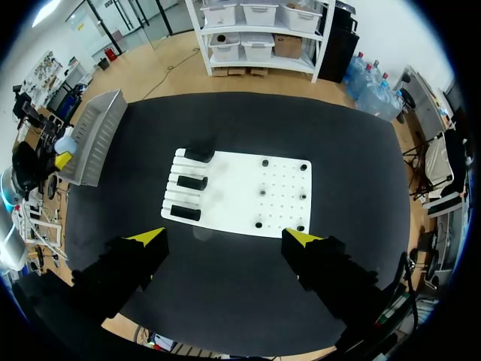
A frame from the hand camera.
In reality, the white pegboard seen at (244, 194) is 15.2 cm wide.
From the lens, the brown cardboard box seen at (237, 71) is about 140.7 cm away.
